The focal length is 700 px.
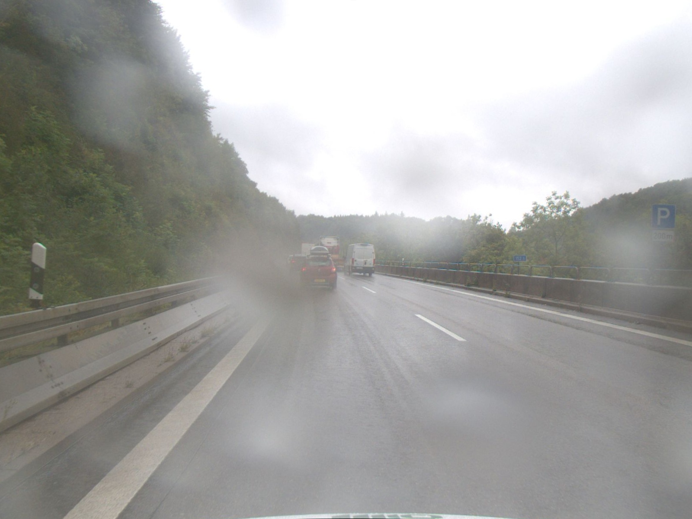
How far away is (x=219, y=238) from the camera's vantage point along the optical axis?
46.5m

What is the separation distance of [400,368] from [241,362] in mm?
2283

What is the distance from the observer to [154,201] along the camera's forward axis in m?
35.2

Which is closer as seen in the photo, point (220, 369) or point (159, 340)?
point (220, 369)

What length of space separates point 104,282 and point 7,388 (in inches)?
320

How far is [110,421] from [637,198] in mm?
15437

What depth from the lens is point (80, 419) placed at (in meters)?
6.27

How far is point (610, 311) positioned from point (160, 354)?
41.8 ft

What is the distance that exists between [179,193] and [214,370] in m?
33.8

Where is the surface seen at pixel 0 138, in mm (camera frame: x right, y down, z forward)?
(-9448, -3154, 19159)

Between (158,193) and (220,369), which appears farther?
(158,193)

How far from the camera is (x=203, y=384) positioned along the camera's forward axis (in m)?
8.48

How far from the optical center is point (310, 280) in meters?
31.8

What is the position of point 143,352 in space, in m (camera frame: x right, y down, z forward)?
(-2.86, 1.25, 9.89)

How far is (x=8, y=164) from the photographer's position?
15.8m

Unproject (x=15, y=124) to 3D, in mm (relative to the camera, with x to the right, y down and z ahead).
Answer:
(-9115, -3542, 19324)

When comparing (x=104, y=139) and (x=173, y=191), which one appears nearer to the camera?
(x=104, y=139)

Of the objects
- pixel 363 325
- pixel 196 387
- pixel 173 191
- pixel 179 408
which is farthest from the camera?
pixel 173 191

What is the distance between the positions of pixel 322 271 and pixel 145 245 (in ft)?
32.4

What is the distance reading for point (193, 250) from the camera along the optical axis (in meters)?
33.1

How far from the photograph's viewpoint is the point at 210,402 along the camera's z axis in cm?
738

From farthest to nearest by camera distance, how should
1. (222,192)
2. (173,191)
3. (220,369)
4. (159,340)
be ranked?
(222,192)
(173,191)
(159,340)
(220,369)

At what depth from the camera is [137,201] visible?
2956 cm
